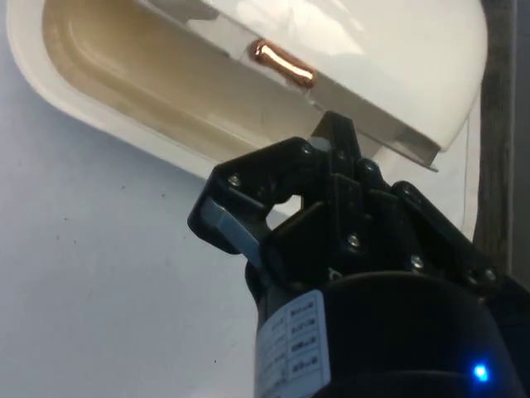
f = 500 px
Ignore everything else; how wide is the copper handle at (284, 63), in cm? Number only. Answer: 1.2
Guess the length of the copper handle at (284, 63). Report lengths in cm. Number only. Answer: 4.5
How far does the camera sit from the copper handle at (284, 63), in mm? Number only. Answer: 301
